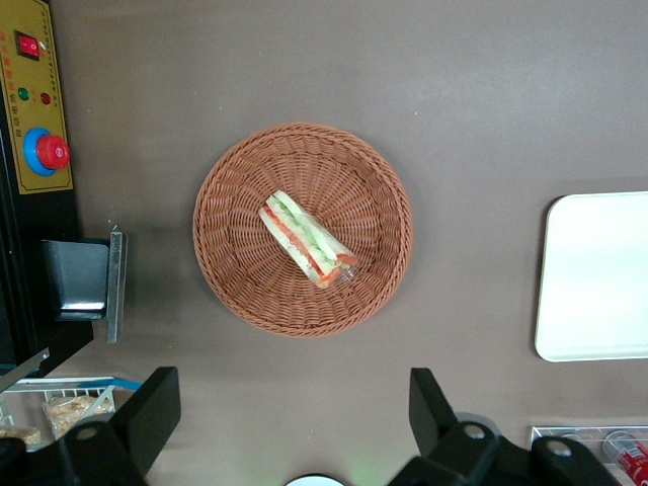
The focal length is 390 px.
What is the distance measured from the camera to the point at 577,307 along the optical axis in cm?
60.2

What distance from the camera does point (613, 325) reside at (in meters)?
0.609

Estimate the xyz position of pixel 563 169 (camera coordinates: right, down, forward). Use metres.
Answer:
(0.334, -0.111, 0.551)

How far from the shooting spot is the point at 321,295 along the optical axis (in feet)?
1.929

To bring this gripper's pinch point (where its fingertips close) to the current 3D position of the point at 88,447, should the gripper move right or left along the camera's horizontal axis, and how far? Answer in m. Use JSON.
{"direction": "left", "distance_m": 0.049}

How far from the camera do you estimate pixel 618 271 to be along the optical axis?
1.926 ft

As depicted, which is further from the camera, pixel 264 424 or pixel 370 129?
pixel 264 424

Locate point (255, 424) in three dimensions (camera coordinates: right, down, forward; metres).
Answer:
(-0.121, 0.300, 0.666)

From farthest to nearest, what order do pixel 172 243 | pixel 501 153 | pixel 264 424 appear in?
pixel 264 424, pixel 172 243, pixel 501 153

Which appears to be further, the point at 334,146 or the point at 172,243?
the point at 172,243

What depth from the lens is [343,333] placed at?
62.0 centimetres

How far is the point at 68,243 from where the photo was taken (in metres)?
0.508

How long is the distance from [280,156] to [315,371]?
0.343 m

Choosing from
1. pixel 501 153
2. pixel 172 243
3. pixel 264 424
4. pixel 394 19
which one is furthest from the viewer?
pixel 264 424

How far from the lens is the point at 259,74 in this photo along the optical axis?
0.524 m

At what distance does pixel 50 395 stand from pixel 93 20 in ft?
1.915

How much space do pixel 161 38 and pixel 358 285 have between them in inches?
16.85

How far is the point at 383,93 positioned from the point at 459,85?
102mm

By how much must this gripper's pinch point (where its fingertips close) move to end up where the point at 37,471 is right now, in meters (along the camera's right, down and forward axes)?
(-0.060, 0.003, -0.066)

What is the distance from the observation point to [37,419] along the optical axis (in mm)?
666

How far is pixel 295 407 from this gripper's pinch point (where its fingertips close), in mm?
539

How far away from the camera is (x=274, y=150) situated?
20.60 inches

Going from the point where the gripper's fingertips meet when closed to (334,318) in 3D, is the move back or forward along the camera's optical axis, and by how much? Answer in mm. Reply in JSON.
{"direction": "forward", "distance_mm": 403}

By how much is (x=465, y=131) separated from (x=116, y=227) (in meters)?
0.512

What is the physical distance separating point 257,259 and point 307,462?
1.248 ft

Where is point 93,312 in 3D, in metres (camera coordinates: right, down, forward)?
(-0.324, 0.089, 0.542)
